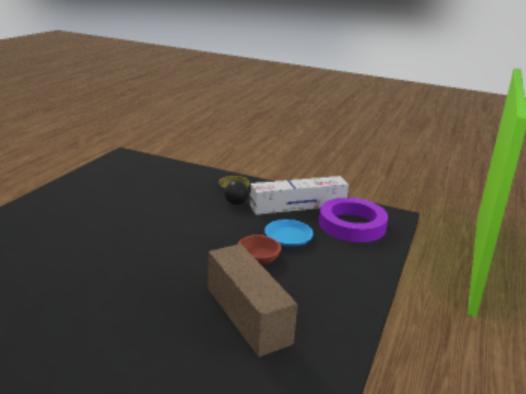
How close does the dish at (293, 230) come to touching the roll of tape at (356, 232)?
0.028 m

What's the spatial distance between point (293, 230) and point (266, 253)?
0.085 m

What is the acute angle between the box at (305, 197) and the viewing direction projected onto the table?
71°

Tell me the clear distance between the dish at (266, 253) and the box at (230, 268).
0.034 m

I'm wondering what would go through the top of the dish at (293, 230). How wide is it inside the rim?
0.071 m

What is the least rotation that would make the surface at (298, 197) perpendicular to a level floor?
0°

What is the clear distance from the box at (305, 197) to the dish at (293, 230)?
0.047 m

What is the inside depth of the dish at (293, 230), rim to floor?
0.009 m

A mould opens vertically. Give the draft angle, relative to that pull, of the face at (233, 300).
0°

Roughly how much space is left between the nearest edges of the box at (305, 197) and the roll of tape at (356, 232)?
0.012 m

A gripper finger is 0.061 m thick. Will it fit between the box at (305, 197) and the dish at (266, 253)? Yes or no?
Yes

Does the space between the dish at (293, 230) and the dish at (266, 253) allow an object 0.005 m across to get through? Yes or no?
Yes

